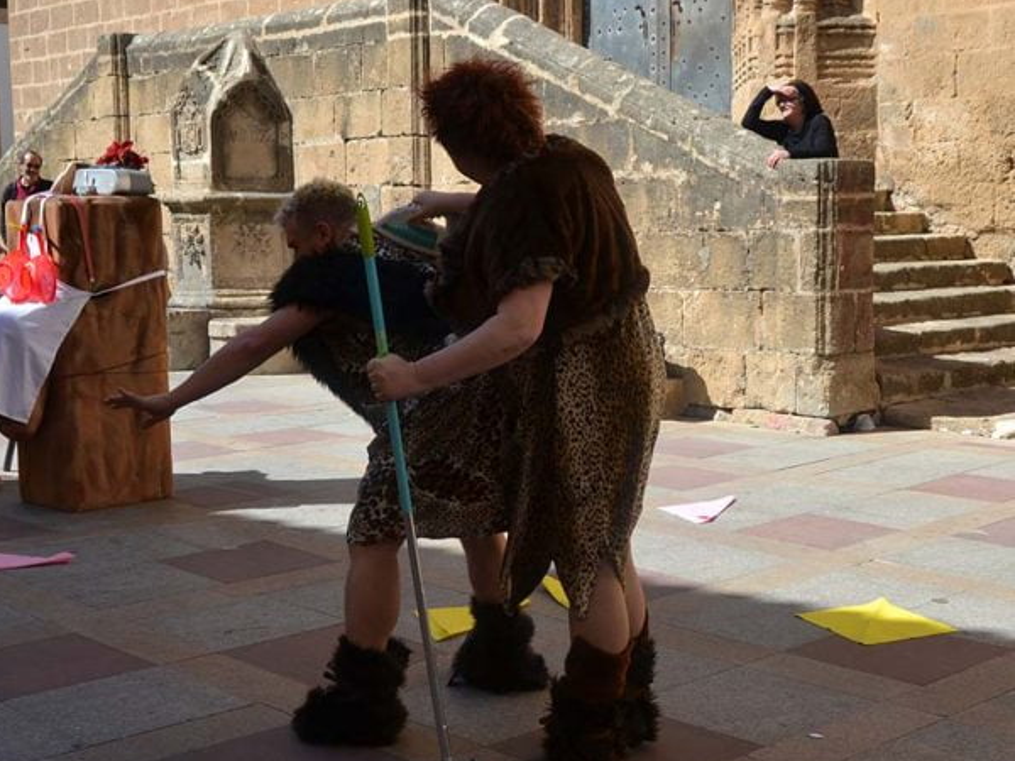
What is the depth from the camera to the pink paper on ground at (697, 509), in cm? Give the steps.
Edge pixels: (660, 510), (736, 498)
True span across the line of sight ≈ 31.2 cm
Apparent span = √((736 - 660)² + (510 - 498)²) = 77 px
Focal length ≈ 1660 px
Depth = focal length · true span / apparent span = 1660 · 31.2 / 77 = 672.6 cm
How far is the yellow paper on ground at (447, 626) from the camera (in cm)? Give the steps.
Edge pixels: (429, 623), (472, 623)
True span across the line of sight ≈ 13.1 cm
Apparent span = 472 - 429 = 43 px
Depth = focal length · true span / apparent span = 1660 · 13.1 / 43 = 505.7 cm
